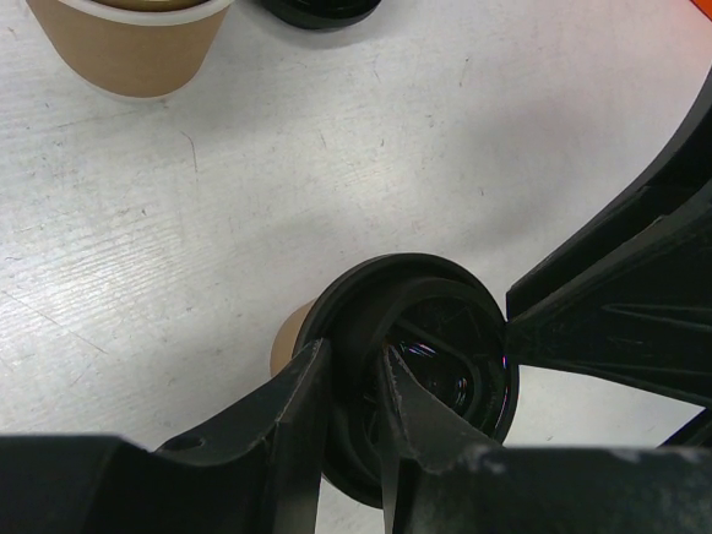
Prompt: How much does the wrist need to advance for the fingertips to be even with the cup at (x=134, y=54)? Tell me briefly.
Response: Around 0.094 m to go.

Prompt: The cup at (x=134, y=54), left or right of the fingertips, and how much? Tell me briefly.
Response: Probably 0.080 m left.

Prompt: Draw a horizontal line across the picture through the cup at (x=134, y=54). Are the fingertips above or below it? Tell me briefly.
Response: In the picture, the fingertips are below the cup at (x=134, y=54).

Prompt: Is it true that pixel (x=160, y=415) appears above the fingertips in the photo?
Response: No.

